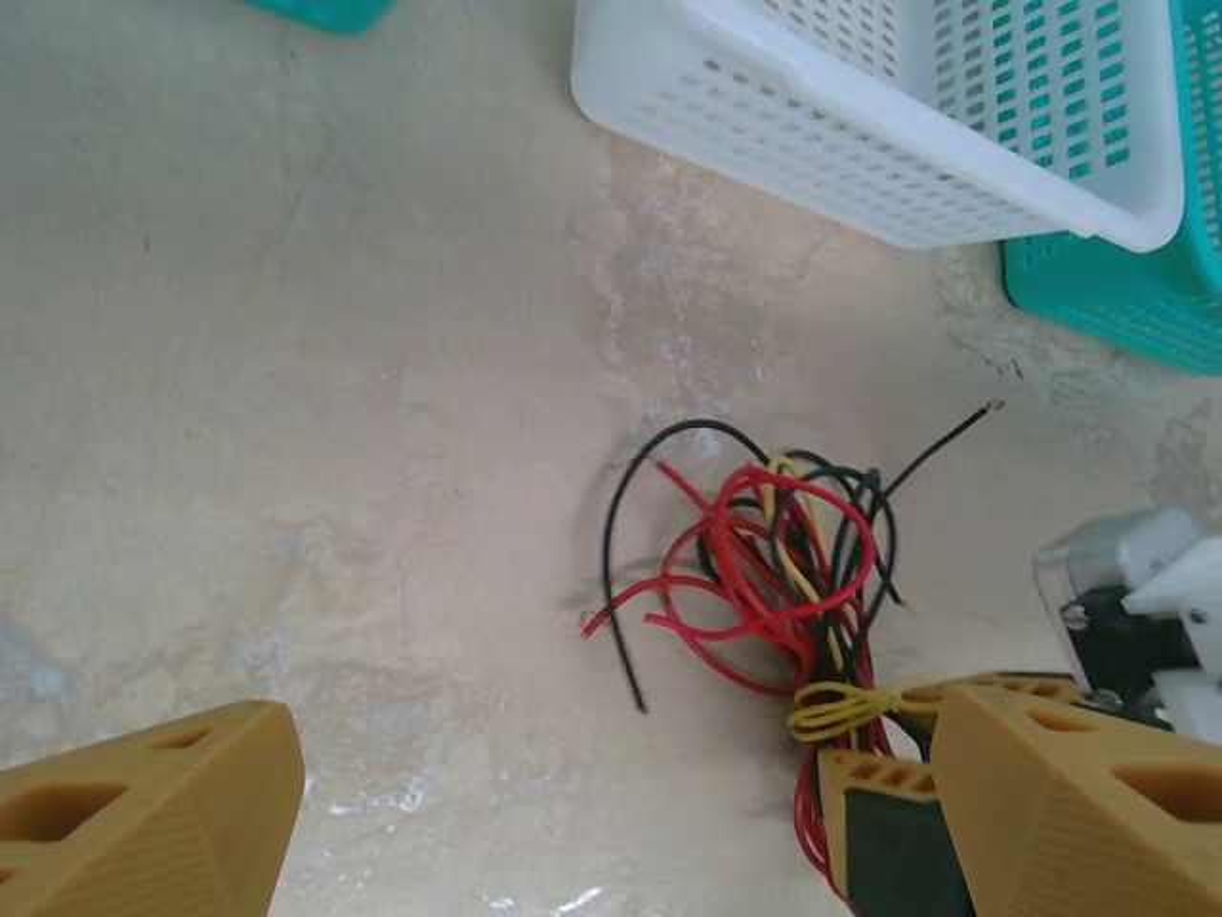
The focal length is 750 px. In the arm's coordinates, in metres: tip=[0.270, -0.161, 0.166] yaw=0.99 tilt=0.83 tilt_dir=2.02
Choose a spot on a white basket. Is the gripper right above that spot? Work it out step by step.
White basket: pixel (927, 123)
Going straight down, the gripper lands at: (358, 666)
Gap right in the image ≈ 0.129 m
Gap up in the image ≈ 0.160 m
Image right, in the arm's axes = (cos(yaw), sin(yaw)) = (cos(0.99), sin(0.99)) = (0.549, 0.836)
Image up, in the arm's axes = (-sin(yaw), cos(yaw)) = (-0.836, 0.549)
Move = gap right × image right + gap up × image up = 0.129 × (0.549, 0.836) + 0.160 × (-0.836, 0.549) = (-0.063, 0.196) m
Goal = tip + move = (0.270, -0.161) + (-0.063, 0.196) = (0.207, 0.035) m
Distance to move = √((-0.063)² + 0.196²) = 0.206 m
Lined up (within 0.02 m)? 0.206 ≥ 0.02, so no
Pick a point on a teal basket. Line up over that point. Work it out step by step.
Teal basket: pixel (1152, 304)
Going straight down, the gripper lands at: (358, 666)
Gap right in the image ≈ 0.332 m
Gap up in the image ≈ 0.162 m
Image right, in the arm's axes = (cos(yaw), sin(yaw)) = (cos(0.99), sin(0.99)) = (0.549, 0.836)
Image up, in the arm's axes = (-sin(yaw), cos(yaw)) = (-0.836, 0.549)
Move = gap right × image right + gap up × image up = 0.332 × (0.549, 0.836) + 0.162 × (-0.836, 0.549) = (0.047, 0.366) m
Goal = tip + move = (0.270, -0.161) + (0.047, 0.366) = (0.317, 0.205) m
Distance to move = √(0.047² + 0.366²) = 0.369 m
Lined up already (within 0.02 m)? 0.369 ≥ 0.02, so no
